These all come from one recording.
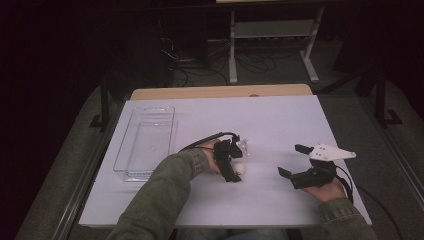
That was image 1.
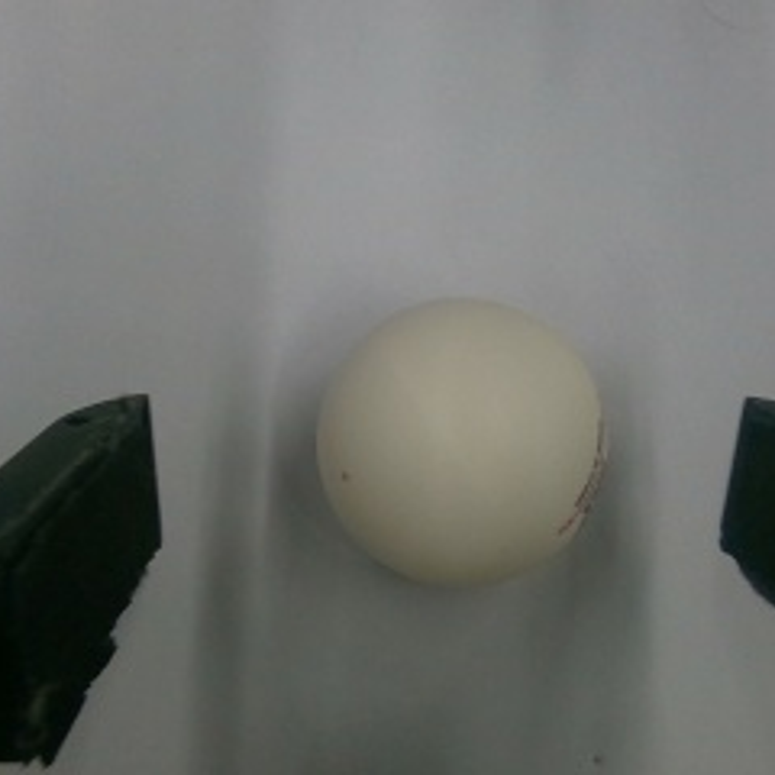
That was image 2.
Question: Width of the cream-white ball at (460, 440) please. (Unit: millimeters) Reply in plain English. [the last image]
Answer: Around 37 mm, I'd say.

